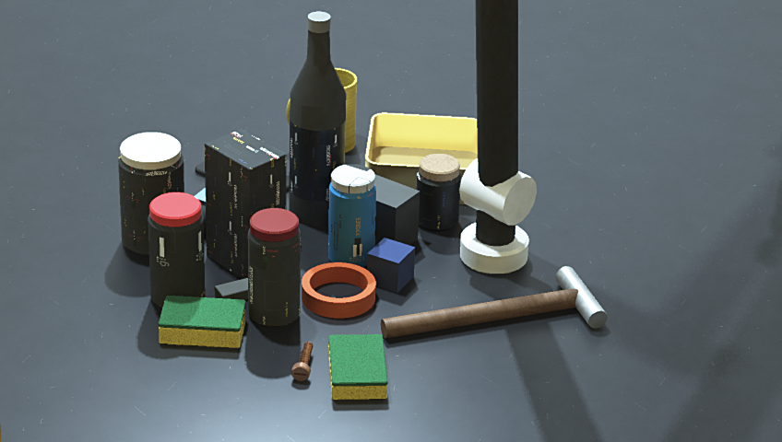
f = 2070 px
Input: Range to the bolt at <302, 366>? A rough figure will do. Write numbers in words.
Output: two hundred fifty-two centimetres
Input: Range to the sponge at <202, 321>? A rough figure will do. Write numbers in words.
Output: two hundred fifty-eight centimetres
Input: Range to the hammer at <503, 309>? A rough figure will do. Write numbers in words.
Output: two hundred sixty-five centimetres
